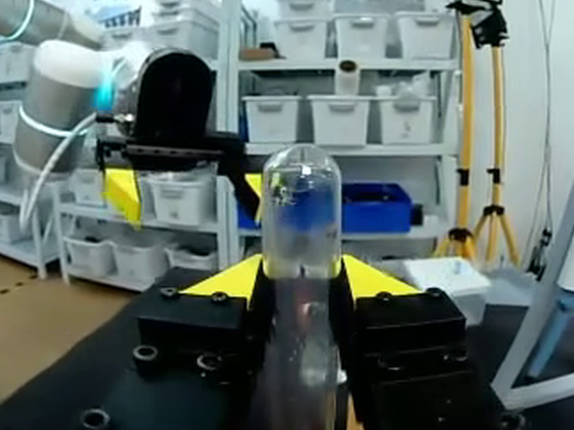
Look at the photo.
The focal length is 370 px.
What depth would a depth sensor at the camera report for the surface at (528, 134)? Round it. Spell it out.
Two hundred five centimetres
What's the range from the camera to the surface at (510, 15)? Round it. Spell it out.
One hundred ninety-one centimetres
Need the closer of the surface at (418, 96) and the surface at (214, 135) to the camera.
The surface at (214, 135)
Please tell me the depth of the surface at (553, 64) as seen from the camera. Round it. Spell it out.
One hundred ninety-three centimetres
